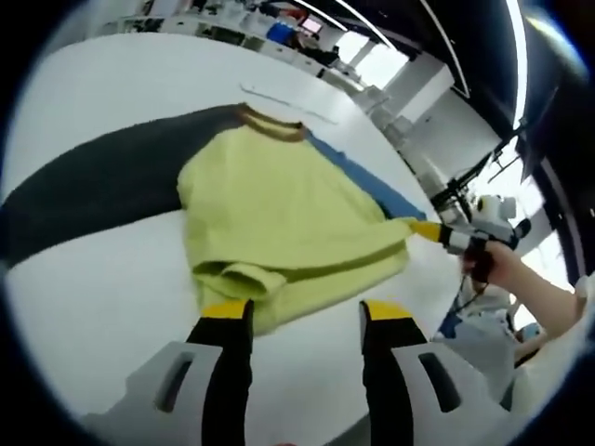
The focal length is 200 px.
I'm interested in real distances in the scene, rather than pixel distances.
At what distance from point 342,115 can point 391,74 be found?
5.307 metres

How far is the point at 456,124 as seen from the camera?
3254 mm

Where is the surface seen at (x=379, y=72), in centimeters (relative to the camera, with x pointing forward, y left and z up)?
(415.4, -209.4, 415.4)

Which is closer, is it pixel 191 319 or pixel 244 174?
pixel 191 319

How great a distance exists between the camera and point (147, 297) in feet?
0.316

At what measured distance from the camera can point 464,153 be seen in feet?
10.573

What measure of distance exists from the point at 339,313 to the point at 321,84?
40.08 inches

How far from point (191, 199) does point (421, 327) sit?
1.165ft

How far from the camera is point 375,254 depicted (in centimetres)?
23.9

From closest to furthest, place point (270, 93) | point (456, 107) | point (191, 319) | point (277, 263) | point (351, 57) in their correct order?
point (191, 319) < point (277, 263) < point (270, 93) < point (456, 107) < point (351, 57)

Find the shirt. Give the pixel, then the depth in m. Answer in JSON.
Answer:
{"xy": [278, 203], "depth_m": 0.214}

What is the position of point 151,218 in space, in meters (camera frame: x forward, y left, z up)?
(0.127, 0.128, 0.000)

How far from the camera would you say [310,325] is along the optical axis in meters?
0.158

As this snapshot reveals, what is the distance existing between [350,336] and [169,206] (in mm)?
212

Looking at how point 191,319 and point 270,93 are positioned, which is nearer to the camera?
point 191,319

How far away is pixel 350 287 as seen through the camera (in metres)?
0.205

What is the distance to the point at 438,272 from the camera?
1.251 ft

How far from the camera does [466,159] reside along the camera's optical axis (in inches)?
126.14
